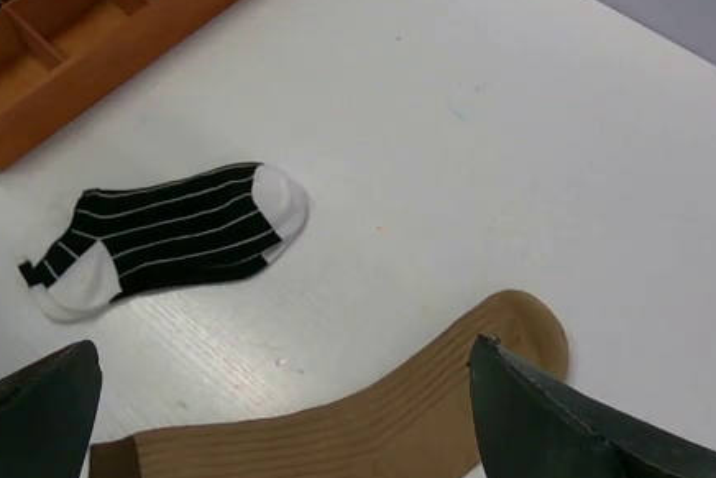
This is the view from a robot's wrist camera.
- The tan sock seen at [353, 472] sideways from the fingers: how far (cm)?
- 3.5cm to the right
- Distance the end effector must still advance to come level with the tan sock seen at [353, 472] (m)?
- ~0.081m
